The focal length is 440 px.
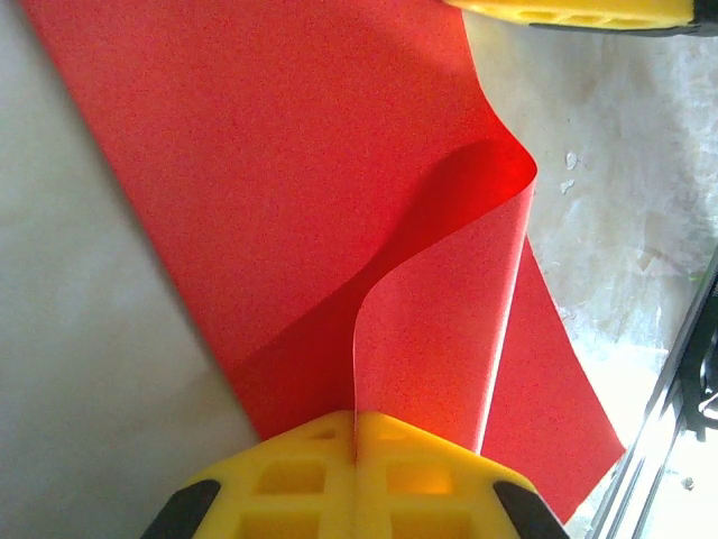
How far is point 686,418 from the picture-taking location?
0.279 meters

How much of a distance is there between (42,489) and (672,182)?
0.296 metres

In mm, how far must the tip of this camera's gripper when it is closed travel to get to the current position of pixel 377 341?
20

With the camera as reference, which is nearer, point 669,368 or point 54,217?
point 54,217

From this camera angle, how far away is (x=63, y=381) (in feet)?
0.204

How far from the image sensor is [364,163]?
0.310 feet

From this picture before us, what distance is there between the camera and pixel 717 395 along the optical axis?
0.919ft

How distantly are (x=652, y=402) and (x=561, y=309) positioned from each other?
0.417 feet

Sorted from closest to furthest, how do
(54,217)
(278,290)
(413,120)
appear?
(54,217)
(278,290)
(413,120)

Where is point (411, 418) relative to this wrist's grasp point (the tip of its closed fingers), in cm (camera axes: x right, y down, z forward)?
(1.3, 0.0, 1.0)

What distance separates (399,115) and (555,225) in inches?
3.32

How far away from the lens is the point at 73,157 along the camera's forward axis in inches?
2.43

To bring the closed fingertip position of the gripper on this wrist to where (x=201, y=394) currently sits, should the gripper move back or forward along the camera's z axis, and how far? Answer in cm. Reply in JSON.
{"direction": "back", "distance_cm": 1.9}

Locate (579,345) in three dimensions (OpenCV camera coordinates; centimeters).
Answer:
(9.0, 2.8, 17.3)

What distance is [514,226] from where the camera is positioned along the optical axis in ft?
0.397

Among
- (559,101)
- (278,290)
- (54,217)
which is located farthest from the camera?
(559,101)

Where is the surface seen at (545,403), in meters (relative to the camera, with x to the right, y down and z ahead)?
(0.064, 0.043, 0.145)

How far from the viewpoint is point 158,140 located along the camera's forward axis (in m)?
0.068

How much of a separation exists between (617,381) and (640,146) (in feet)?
0.363

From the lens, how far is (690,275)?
273mm

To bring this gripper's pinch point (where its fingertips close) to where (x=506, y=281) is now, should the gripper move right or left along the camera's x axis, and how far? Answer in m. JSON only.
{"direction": "right", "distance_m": 0.041}

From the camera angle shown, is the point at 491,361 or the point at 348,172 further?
the point at 491,361

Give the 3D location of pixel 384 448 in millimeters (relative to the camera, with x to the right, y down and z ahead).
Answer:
(5, 29, 74)

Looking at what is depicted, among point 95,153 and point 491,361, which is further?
point 491,361

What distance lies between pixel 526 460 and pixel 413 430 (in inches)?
3.16

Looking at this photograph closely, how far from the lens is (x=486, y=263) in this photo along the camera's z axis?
11.5 cm
